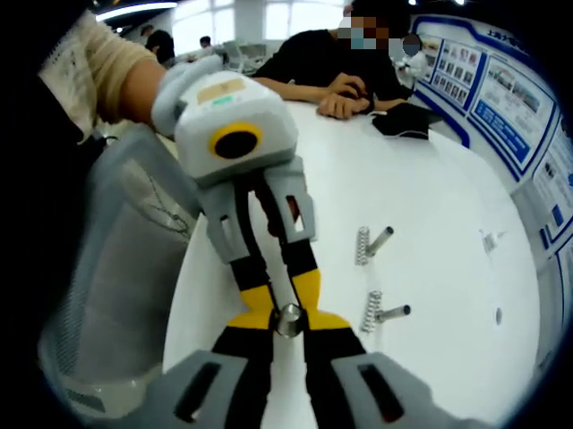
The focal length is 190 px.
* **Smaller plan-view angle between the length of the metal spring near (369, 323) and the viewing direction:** 18°
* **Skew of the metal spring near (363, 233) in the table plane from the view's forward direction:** 11°
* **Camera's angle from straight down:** 35°
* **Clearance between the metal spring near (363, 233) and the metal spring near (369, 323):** 3.6 cm
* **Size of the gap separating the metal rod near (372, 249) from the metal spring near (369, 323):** 4.8 cm
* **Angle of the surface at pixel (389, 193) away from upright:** 90°
